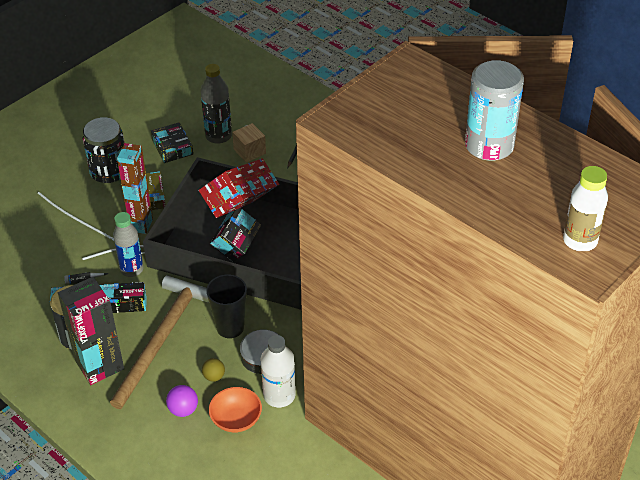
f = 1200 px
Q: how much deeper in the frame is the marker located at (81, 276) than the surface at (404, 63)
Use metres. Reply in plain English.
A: Just about 0.64 m.
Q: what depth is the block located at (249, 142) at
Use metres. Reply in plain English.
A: 2.60 m.
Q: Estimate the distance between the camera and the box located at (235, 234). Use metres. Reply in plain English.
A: That's 2.40 m.
